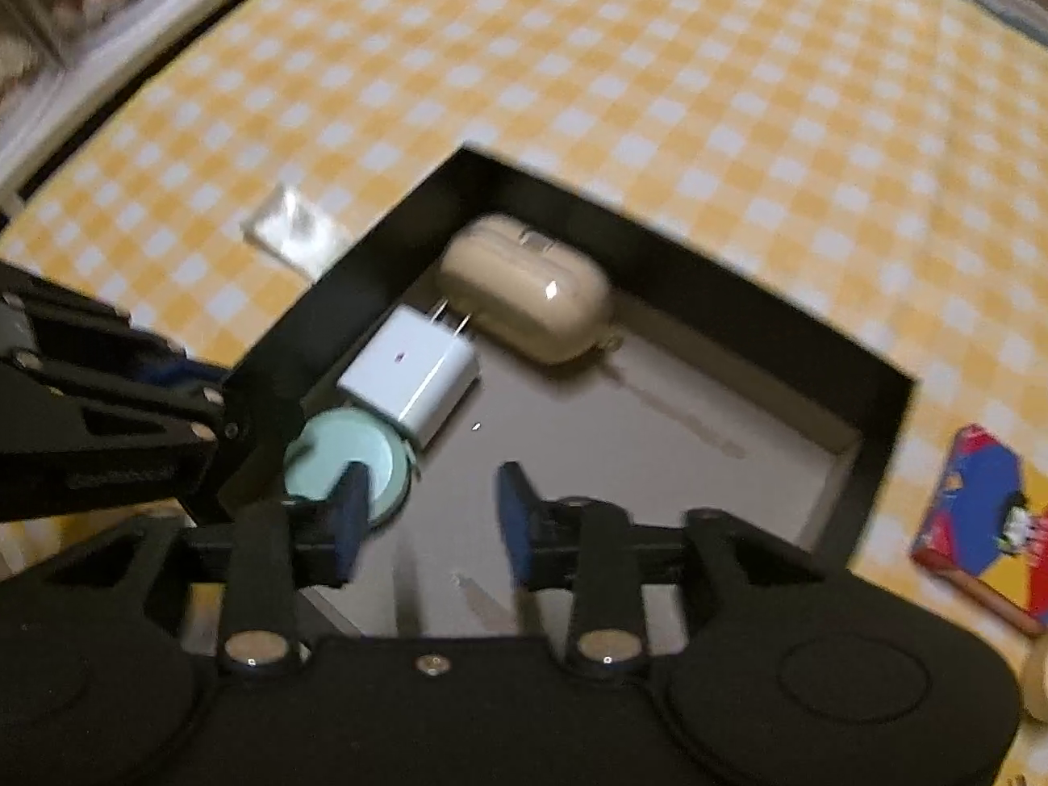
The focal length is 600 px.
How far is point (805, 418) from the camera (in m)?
0.206
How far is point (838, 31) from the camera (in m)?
0.325
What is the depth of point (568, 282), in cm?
22.6
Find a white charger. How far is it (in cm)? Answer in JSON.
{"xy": [414, 372], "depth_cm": 23.4}
